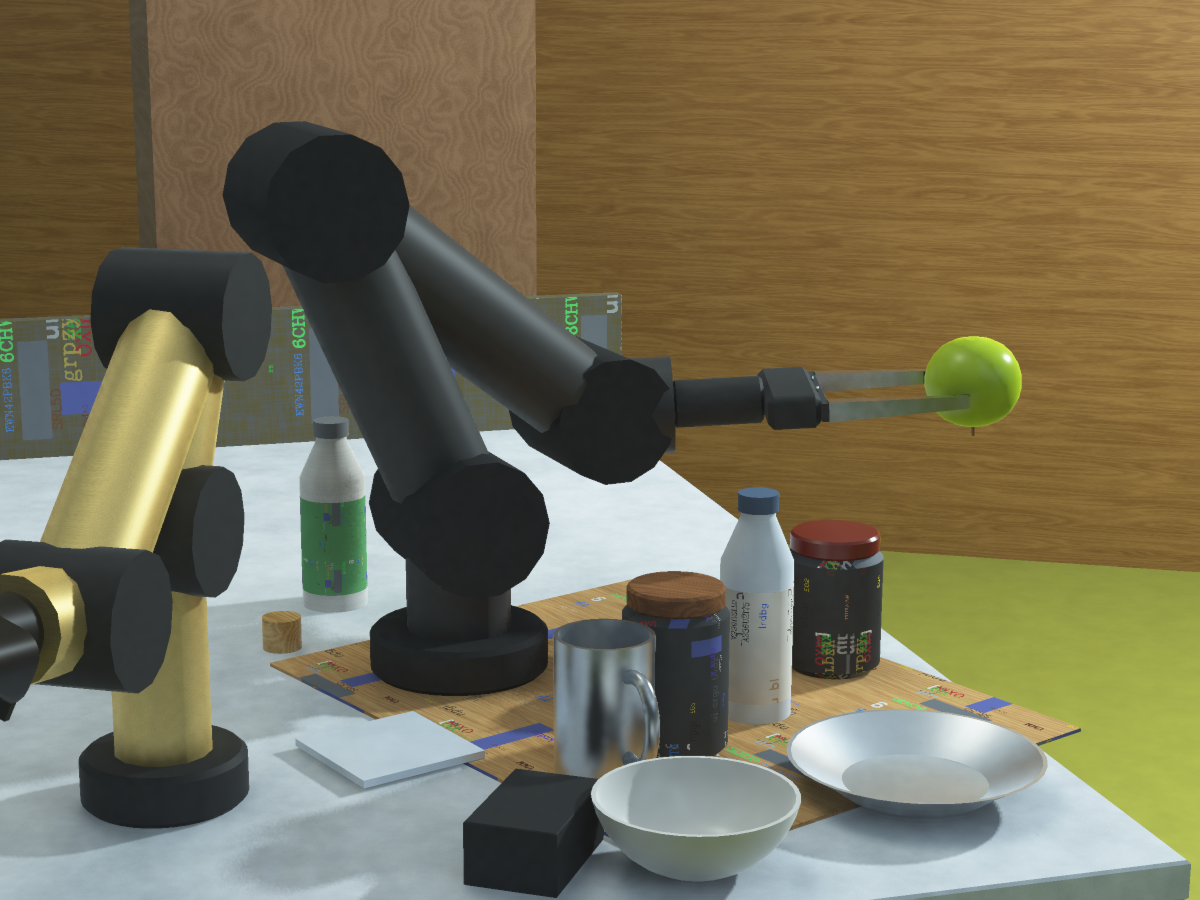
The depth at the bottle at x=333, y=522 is 1.86 meters.
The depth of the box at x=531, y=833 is 1.32 meters.
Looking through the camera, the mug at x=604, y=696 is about 1.46 meters away.
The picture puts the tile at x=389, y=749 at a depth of 1.54 meters.
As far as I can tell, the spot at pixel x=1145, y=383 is 4.20 meters from the camera.
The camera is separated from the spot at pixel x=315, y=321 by 1.61 meters.
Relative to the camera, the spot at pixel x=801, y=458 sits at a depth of 4.39 meters.
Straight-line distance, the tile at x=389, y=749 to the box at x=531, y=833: 0.25 meters.
